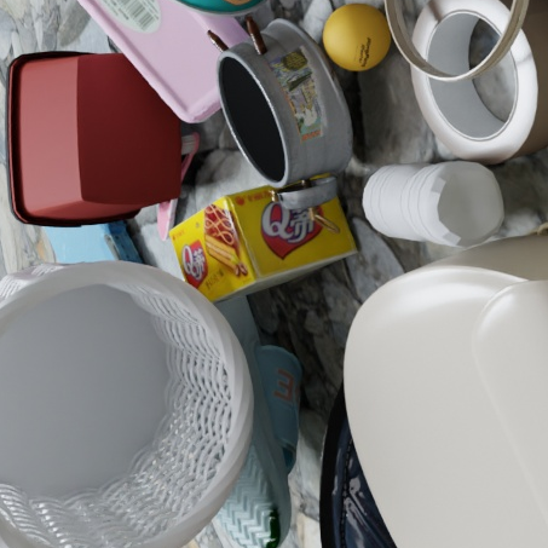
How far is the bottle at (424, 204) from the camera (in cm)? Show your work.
Edge pixels: (361, 203), (503, 203)
Real size ~ 7.9 cm
Size in pixels = 503 - 361 = 142 px
Focal length ~ 1110 px
Distance = focal length * real size / size in pixels = 1110 * 7.9 / 142 = 61.8 cm
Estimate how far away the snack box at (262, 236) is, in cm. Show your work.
Edge pixels: (178, 265), (344, 209)
Real size ~ 12.0 cm
Size in pixels = sqrt((344 - 178)**2 + (265 - 209)**2) = 175 px
Distance = focal length * real size / size in pixels = 1110 * 12.0 / 175 = 76.1 cm
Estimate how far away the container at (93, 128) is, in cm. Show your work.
Edge pixels: (6, 138), (182, 138)
Real size ~ 14.6 cm
Size in pixels = 182 - 6 = 176 px
Distance = focal length * real size / size in pixels = 1110 * 14.6 / 176 = 92.1 cm
